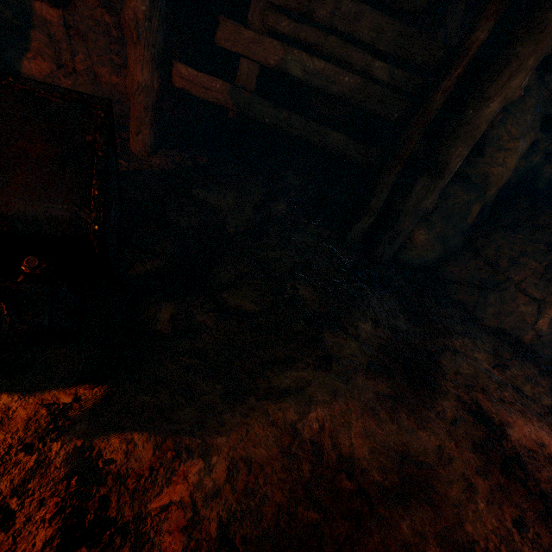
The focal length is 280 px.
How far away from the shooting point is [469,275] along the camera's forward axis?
378 centimetres

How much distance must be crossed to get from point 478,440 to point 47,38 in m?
6.23

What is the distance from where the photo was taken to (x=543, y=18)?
7.08ft

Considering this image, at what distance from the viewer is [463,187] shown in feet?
12.6

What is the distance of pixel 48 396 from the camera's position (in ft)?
4.88

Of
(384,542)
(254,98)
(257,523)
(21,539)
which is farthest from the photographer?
(254,98)

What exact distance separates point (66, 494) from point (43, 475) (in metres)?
0.14

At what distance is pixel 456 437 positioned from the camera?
2.19 metres

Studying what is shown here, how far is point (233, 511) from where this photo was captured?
1.39m

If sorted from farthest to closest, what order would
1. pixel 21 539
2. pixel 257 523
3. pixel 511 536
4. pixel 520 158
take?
1. pixel 520 158
2. pixel 511 536
3. pixel 257 523
4. pixel 21 539

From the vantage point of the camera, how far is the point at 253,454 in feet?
5.15

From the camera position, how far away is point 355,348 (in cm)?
236

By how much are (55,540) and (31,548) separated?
0.26 ft

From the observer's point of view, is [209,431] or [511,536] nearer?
[209,431]

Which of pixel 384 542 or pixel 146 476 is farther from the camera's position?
pixel 384 542

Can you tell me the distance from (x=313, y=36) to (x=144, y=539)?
3964 millimetres

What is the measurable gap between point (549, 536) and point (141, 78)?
5.26m

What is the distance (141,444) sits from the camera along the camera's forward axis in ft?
4.79

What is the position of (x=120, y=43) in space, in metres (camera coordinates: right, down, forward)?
(-2.04, -3.04, 3.61)

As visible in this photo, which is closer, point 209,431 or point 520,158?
point 209,431

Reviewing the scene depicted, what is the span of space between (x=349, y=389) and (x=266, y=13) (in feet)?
11.6

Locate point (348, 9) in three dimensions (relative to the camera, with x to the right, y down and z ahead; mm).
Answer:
(676, -2477, 2561)

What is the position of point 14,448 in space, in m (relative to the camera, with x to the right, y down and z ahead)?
(-1.24, 0.82, 1.31)
